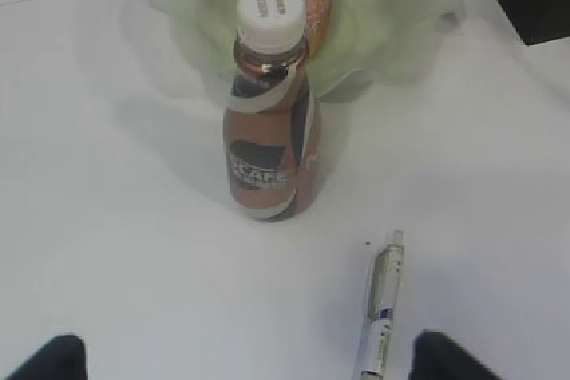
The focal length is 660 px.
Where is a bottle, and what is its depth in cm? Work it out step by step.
Pixel: (270, 131)
Opposite edges: (229, 100), (316, 100)
Size in the image = 316 - 229 = 87 px
Real size ~ 4.7 cm
Distance = focal length * real size / size in the image = 660 * 4.7 / 87 = 35.7 cm
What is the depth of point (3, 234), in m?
0.432
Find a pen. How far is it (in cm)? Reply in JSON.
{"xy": [384, 282], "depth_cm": 39.3}
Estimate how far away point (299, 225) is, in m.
0.424
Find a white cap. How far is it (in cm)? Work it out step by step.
Pixel: (270, 7)
Opposite edges: (238, 17), (305, 17)
Size in the image = 305 - 238 = 67 px
Real size ~ 3.0 cm
Distance = focal length * real size / size in the image = 660 * 3.0 / 67 = 29.6 cm
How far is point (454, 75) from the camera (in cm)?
47.9
